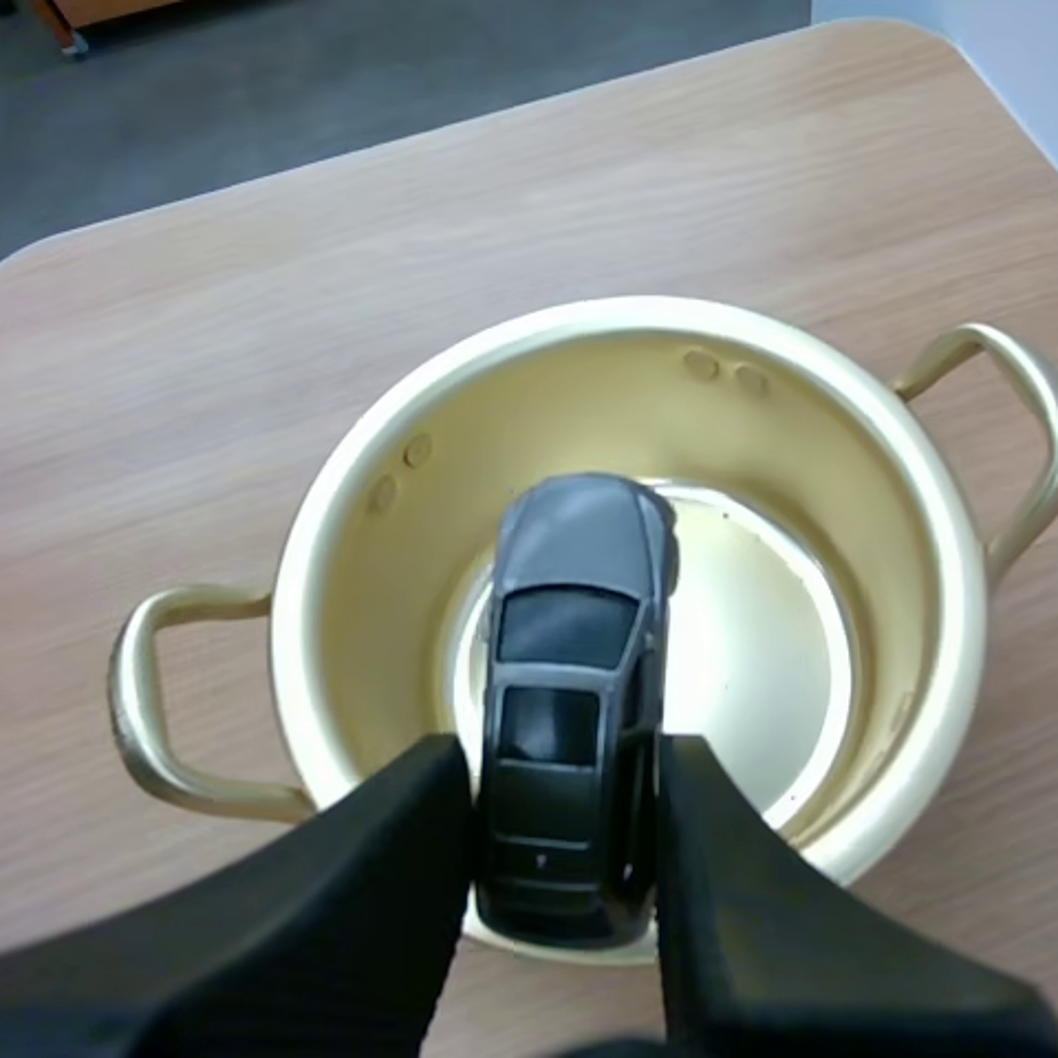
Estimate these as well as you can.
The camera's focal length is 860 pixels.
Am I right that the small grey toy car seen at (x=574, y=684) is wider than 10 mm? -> Yep.
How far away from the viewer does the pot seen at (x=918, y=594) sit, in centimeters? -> 20.1 cm.
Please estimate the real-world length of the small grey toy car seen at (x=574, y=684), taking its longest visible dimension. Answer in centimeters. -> 6.3 cm.
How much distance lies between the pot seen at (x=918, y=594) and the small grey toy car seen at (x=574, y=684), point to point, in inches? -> 4.6 in.
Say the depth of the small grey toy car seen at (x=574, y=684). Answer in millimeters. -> 110 mm.
